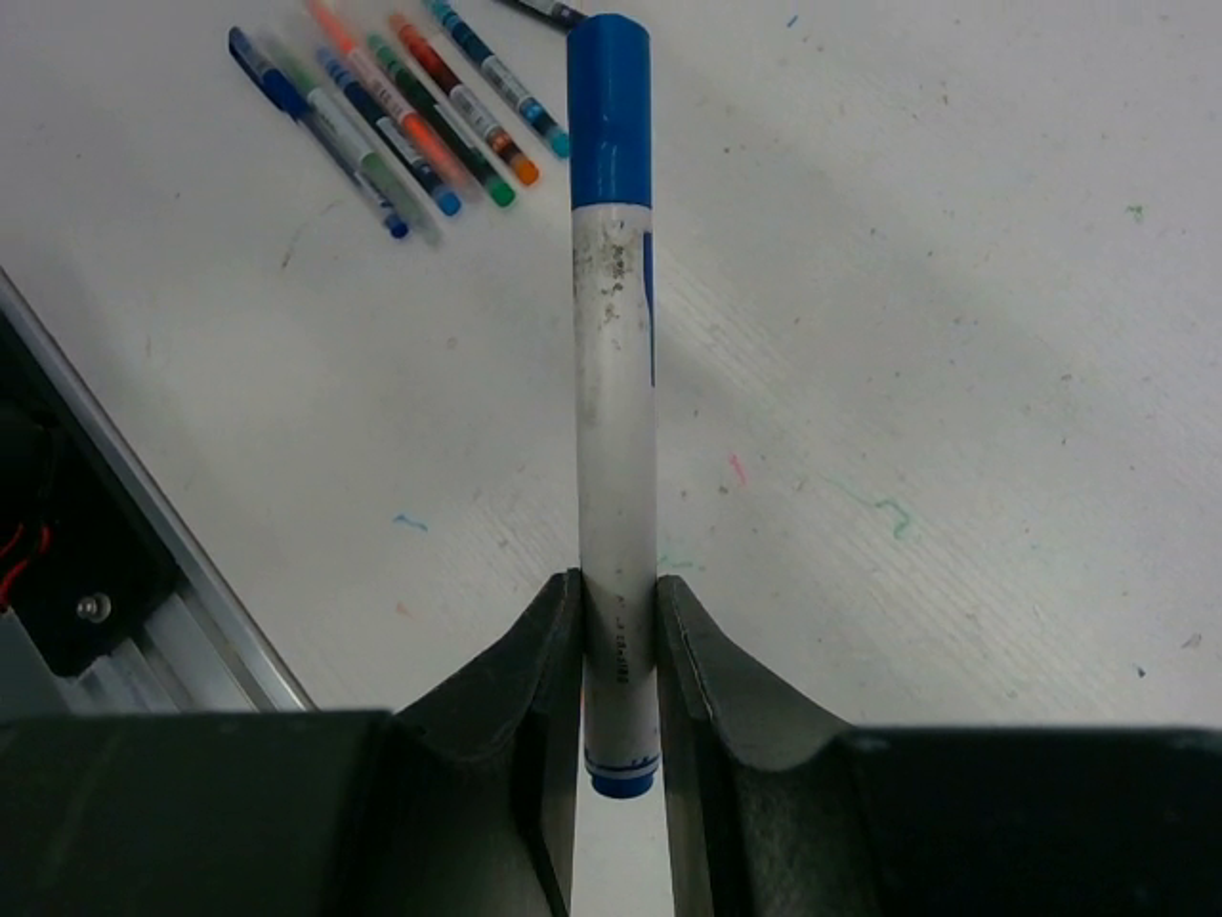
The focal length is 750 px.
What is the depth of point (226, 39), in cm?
37.9
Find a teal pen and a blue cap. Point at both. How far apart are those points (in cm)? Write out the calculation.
Teal pen: at (346, 134), depth ≈ 34.9 cm
Blue cap: at (608, 46), depth ≈ 12.6 cm
Gap in the image plane ≈ 15.4 cm
Depth gap = 34.9 − 12.6 = 22.3 cm
Distance = √(gap in the image plane² + depth gap²) = √(15.4² + 22.3²) = 27.1 cm
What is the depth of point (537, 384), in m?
0.32
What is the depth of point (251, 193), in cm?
36.2
